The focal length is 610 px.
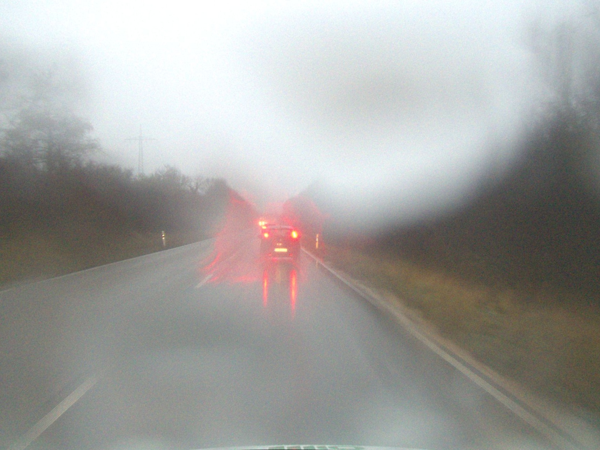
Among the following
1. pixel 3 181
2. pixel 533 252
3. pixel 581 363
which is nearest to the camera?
pixel 581 363

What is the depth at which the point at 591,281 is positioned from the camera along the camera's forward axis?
13543mm

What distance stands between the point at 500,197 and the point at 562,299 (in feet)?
18.0

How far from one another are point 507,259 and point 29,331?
14.1 meters

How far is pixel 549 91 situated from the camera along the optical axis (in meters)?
19.4

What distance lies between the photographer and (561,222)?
15.2 m

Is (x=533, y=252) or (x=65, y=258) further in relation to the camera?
(x=65, y=258)

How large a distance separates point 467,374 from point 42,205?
24.5 m

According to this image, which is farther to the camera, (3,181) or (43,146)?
(43,146)

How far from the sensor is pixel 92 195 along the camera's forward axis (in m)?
35.6

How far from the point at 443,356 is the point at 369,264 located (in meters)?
15.2

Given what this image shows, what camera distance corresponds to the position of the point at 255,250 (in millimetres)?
23893

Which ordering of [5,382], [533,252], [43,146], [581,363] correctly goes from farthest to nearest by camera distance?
[43,146] → [533,252] → [581,363] → [5,382]

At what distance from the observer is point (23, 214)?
24.8 m

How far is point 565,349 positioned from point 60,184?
2888 centimetres

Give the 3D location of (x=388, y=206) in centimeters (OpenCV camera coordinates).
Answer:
(499, -102, 3433)

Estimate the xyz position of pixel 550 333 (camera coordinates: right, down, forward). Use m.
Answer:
(3.57, 1.47, 8.73)

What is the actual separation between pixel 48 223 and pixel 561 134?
834 inches

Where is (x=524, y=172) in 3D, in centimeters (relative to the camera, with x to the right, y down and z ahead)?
(671, -150, 1825)

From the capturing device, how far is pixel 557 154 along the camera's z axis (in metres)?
16.5

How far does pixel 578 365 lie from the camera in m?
6.88

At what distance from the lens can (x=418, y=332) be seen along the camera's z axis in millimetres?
8974
